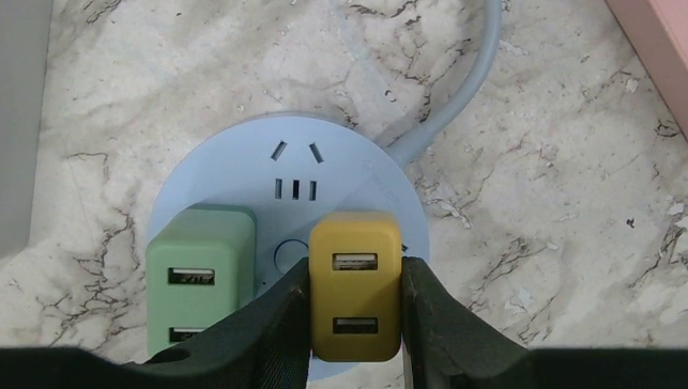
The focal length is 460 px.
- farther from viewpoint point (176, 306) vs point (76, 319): Point (76, 319)
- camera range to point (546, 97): 20.3 centimeters
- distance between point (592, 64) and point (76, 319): 25.5 centimeters
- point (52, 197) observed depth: 20.0 centimeters
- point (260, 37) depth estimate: 19.2 centimeters
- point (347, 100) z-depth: 19.9 centimeters
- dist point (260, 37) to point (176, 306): 11.2 centimeters
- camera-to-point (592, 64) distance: 20.1 centimeters
